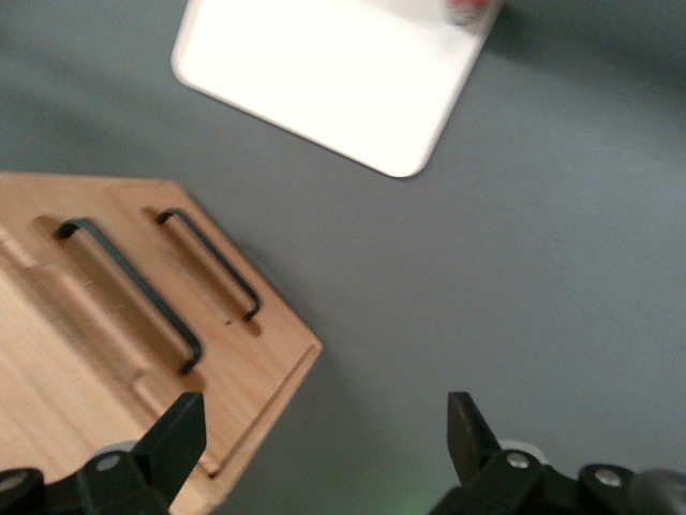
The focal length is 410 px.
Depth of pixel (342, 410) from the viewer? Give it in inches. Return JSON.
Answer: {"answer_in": 25.7}
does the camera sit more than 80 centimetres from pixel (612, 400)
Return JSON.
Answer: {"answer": false}
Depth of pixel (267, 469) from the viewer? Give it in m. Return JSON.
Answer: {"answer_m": 0.696}
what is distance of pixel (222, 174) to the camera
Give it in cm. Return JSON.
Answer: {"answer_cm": 60.9}
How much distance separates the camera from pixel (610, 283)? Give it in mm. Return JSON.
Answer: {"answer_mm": 550}
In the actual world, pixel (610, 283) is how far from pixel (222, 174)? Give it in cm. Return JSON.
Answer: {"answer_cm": 56.4}
